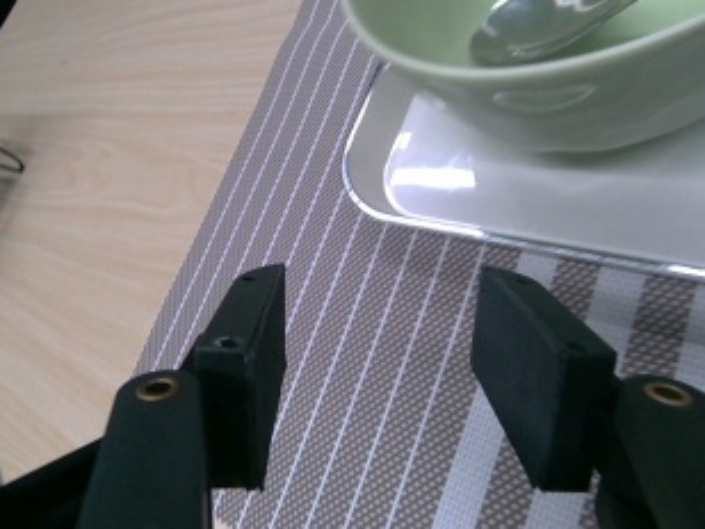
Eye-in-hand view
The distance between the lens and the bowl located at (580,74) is 94 mm.
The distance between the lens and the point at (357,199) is 172 mm.
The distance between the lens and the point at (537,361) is 77 mm.
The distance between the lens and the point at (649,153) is 145 mm.
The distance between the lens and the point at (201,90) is 286 mm.
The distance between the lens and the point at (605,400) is 71 mm.
